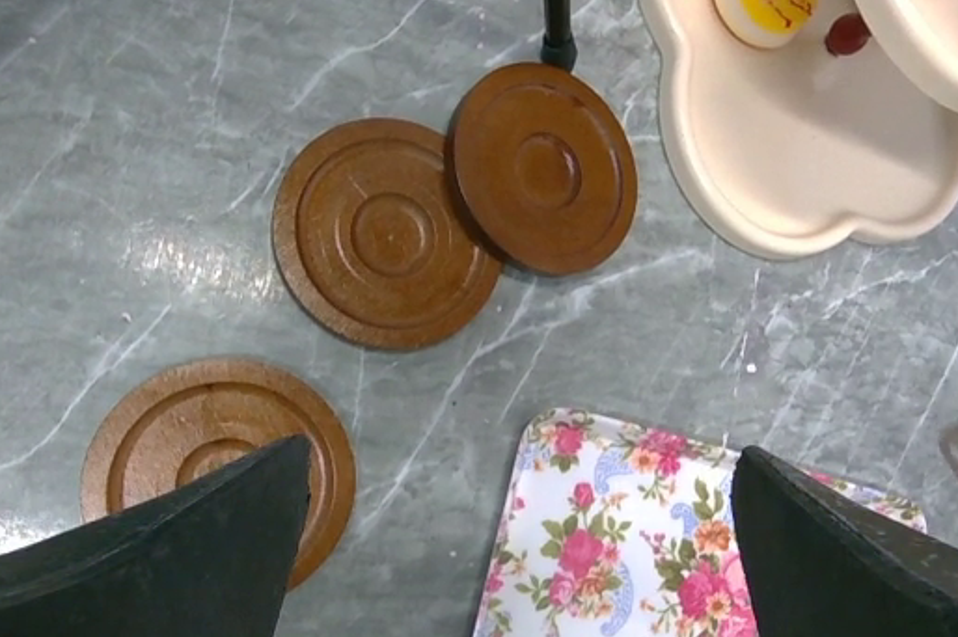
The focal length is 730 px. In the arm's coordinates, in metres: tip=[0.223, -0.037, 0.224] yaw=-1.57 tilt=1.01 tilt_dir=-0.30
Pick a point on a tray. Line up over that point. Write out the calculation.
Tray: pixel (588, 626)
Spot straight below the gripper: (345, 432)
Gap right in the picture ≈ 0.131 m
Gap up in the picture ≈ -0.104 m
Picture right, in the arm's axes = (cos(yaw), sin(yaw)) = (cos(-1.57), sin(-1.57)) = (0.001, -1.000)
Picture up, in the arm's axes = (-sin(yaw), cos(yaw)) = (1.000, 0.001)
Move = gap right · picture right + gap up · picture up = 0.131 · (0.001, -1.000) + (-0.104) · (1.000, 0.001) = (-0.104, -0.131) m
New position = tip + move = (0.223, -0.037) + (-0.104, -0.131) = (0.119, -0.168) m
Length of the move = √((-0.104)² + (-0.131)²) = 0.167 m
Lined up before the move (within 0.02 m)? 0.167 ≥ 0.02, so no
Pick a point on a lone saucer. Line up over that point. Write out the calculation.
Lone saucer: pixel (196, 440)
Spot straight below the gripper: (345, 432)
Gap right in the picture ≈ -0.062 m
Gap up in the picture ≈ -0.004 m
Picture right, in the arm's axes = (cos(yaw), sin(yaw)) = (cos(-1.57), sin(-1.57)) = (0.001, -1.000)
Picture up, in the arm's axes = (-sin(yaw), cos(yaw)) = (1.000, 0.001)
Move = gap right · picture right + gap up · picture up = -0.062 · (0.001, -1.000) + (-0.004) · (1.000, 0.001) = (-0.004, 0.062) m
New position = tip + move = (0.223, -0.037) + (-0.004, 0.062) = (0.219, 0.025) m
Length of the move = √((-0.004)² + 0.062²) = 0.062 m
Lined up before the move (within 0.02 m)? 0.062 ≥ 0.02, so no
